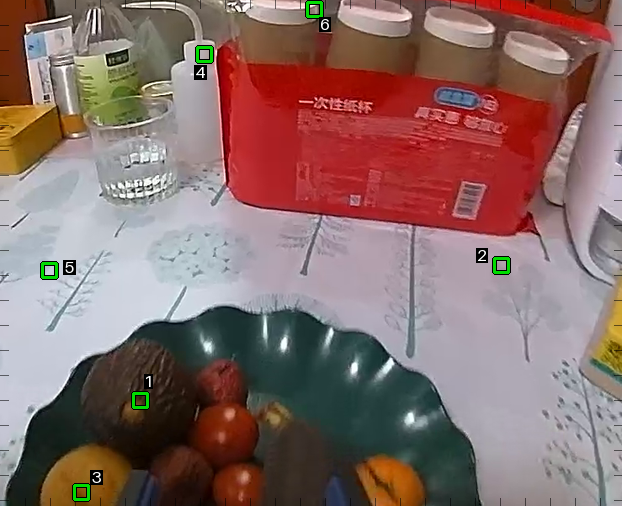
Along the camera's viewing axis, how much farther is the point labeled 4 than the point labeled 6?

5 inches

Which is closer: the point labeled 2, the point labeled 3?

the point labeled 3

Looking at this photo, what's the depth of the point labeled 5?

15 inches

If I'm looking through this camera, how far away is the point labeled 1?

8 inches

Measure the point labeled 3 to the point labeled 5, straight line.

10 inches

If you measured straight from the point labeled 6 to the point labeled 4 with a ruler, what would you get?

7 inches

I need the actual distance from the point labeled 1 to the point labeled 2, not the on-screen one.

13 inches

